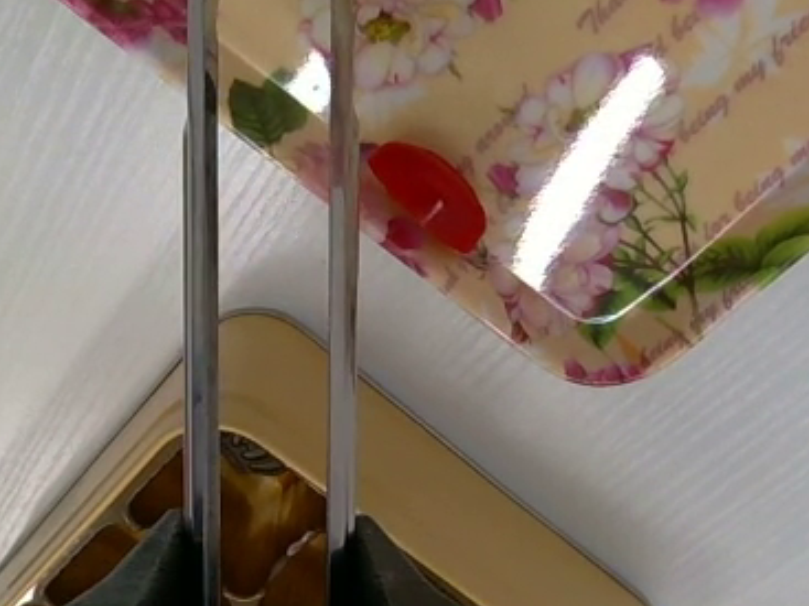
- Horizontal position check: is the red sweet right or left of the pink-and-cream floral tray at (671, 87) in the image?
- Left.
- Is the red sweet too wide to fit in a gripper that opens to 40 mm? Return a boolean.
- False
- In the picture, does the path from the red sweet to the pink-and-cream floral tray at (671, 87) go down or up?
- Up.
